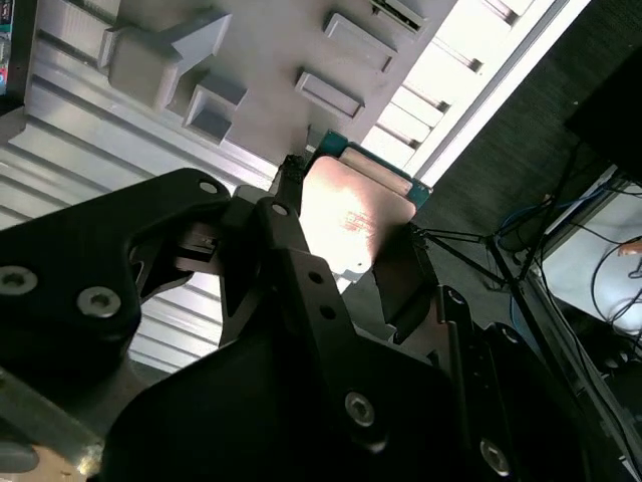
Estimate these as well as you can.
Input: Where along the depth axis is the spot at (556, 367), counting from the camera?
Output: ~91.2cm
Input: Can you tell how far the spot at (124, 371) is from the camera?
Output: ~6.5cm
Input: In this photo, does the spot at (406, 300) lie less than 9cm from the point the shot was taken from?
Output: No
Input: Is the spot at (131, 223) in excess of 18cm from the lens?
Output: No
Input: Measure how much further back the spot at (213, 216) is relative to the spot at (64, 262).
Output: ~3.7cm
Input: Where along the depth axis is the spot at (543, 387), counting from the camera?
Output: ~9.4cm
